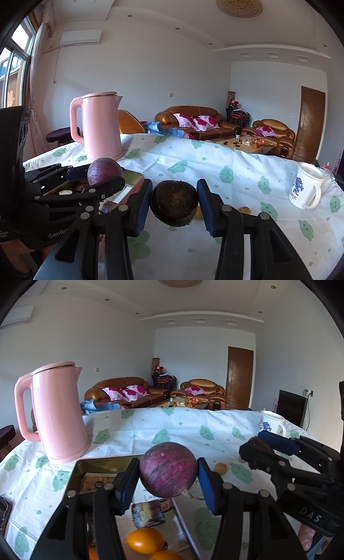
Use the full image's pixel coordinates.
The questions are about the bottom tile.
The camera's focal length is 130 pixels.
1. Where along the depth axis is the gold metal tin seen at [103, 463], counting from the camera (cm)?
21.4 centimetres.
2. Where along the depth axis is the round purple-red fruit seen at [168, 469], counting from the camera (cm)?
9.2 centimetres.
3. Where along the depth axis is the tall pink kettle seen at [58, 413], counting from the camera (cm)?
21.0 centimetres.
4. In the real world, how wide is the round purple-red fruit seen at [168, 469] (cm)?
4.8 centimetres.
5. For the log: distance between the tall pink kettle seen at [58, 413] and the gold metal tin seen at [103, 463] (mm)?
153 millimetres.
